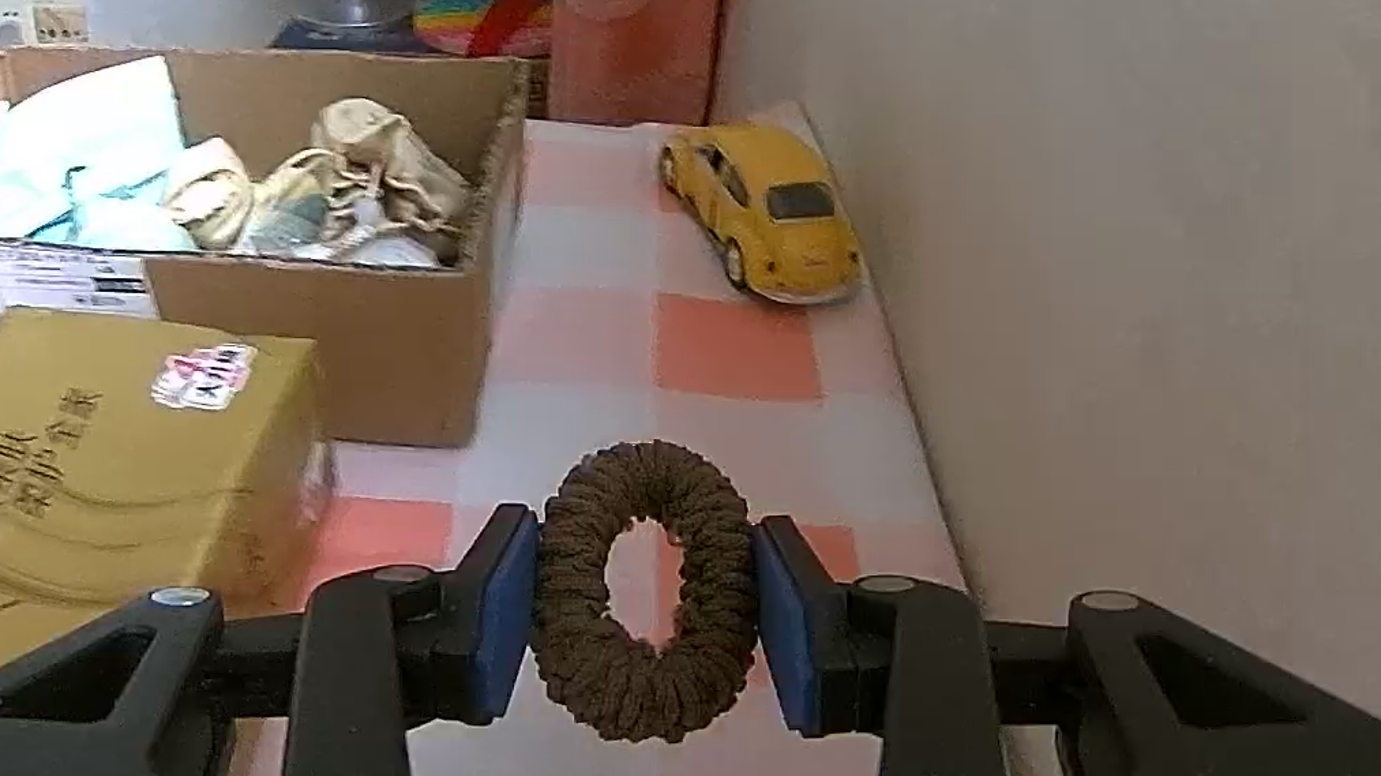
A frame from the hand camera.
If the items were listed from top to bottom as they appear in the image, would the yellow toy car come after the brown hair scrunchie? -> no
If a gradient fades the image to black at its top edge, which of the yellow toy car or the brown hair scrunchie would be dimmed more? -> the yellow toy car
